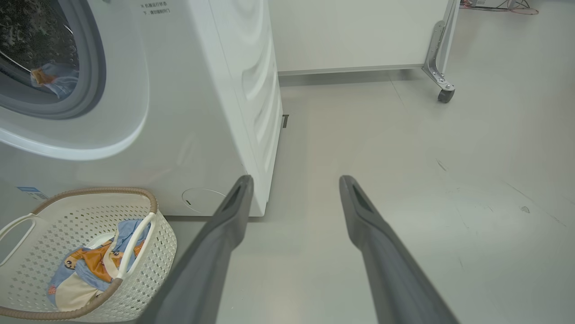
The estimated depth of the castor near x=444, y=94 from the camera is 749mm.
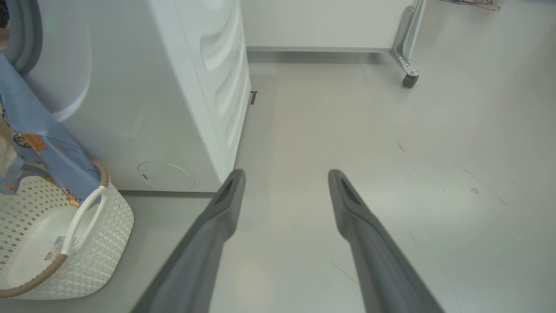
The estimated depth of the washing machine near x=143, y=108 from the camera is 297mm.
